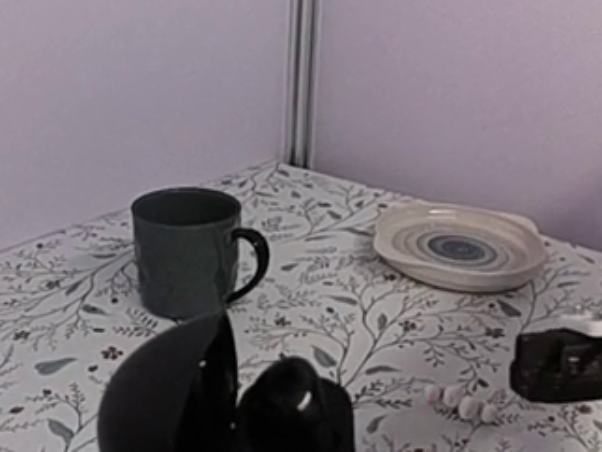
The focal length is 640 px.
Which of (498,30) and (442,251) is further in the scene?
(498,30)

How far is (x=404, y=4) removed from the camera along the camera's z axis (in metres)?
0.816

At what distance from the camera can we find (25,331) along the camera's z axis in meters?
0.478

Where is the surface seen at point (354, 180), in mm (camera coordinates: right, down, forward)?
(79, -68, 943)

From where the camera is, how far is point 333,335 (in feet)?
1.673

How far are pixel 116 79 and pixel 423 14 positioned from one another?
40.6 centimetres

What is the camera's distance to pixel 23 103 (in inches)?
23.27

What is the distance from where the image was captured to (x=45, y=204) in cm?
64.7

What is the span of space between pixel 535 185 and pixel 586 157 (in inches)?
3.03

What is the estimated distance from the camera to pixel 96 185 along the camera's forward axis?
27.41 inches

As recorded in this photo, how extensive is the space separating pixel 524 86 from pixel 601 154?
12.7 centimetres

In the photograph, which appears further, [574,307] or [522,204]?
[522,204]

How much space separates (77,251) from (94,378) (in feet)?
0.740

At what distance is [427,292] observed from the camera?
58.5cm

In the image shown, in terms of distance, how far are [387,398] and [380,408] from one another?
1.3 cm

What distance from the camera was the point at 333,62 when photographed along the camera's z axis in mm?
910

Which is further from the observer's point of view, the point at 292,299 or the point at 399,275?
the point at 399,275

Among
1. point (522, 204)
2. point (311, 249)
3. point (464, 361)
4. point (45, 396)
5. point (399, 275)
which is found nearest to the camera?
point (45, 396)

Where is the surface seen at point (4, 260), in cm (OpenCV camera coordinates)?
(-29.7, 3.4, 59.3)

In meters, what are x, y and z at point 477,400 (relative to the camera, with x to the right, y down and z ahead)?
(0.124, 0.121, 0.423)

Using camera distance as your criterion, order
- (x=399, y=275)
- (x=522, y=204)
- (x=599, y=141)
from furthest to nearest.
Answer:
(x=522, y=204) > (x=599, y=141) > (x=399, y=275)

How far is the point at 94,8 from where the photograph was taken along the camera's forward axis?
62.8 centimetres

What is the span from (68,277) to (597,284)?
53.1cm
